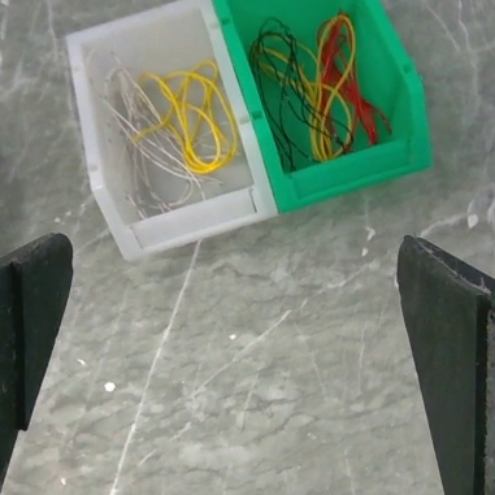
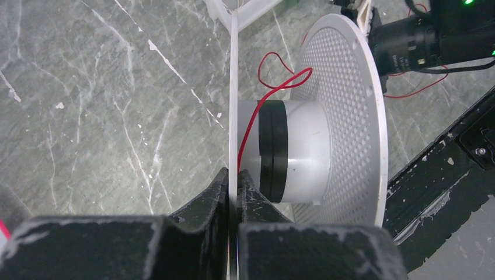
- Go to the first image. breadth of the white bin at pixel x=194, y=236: 11.9 cm.
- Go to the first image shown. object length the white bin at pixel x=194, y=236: 18.5 cm.
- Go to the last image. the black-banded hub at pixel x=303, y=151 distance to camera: 16.0 cm.
